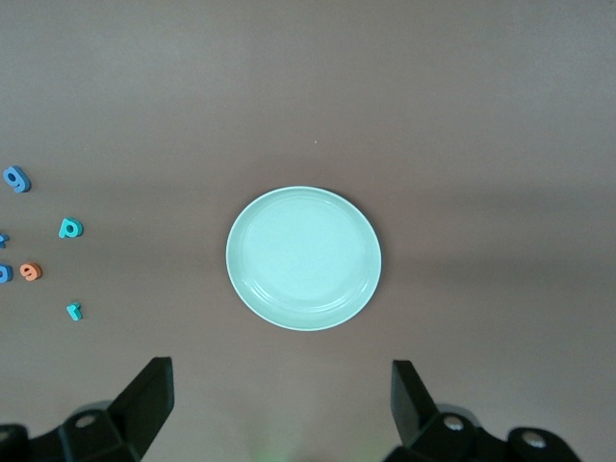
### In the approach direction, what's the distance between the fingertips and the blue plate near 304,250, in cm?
32.8

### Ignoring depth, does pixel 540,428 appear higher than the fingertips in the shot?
no

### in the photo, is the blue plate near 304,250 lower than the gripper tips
no

